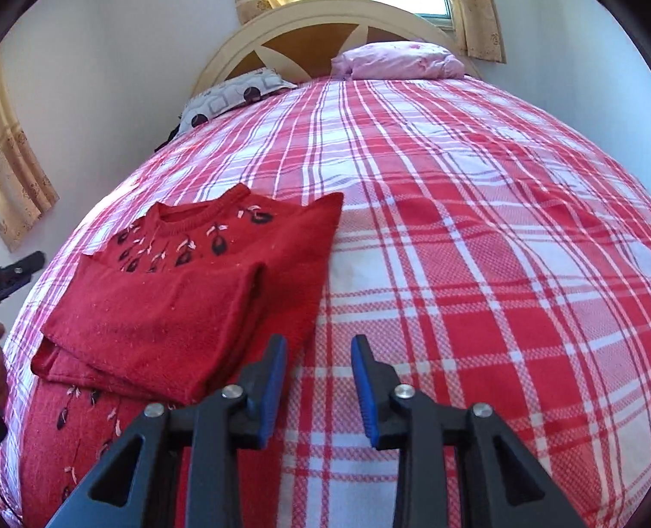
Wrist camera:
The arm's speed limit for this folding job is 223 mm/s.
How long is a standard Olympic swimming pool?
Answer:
50 metres
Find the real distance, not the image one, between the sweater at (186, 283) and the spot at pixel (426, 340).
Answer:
0.172 m
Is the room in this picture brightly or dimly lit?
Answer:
Fairly brightly lit
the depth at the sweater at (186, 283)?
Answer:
0.181 m
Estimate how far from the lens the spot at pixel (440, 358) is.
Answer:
0.125 m
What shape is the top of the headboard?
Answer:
The top of the headboard is a rounded arch.
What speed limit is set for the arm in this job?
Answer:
The arm's speed limit is 223 mm/s.
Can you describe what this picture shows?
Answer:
A partly folded red sweater with dark leaf-like decorations lies on a bed with a red and white plaid cover, with black and blue gripper jaws in the foreground.
